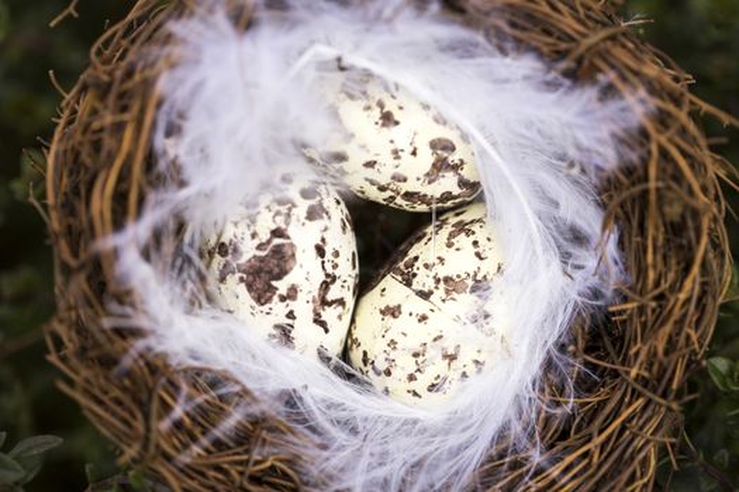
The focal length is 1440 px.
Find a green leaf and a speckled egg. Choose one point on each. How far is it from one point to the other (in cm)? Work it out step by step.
Green leaf: pixel (35, 446), depth ≈ 21.2 cm
Speckled egg: pixel (434, 312), depth ≈ 22.1 cm
Difference across the image ≈ 6.2 cm
Depth difference = 22.1 - 21.2 = 0.9 cm
Straight-line distance = √(difference across the image² + depth difference²) = √(6.2² + 0.9²) = 6.3 cm
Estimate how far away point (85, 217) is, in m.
0.202
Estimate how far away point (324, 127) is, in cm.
21.3
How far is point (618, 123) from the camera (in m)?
0.209
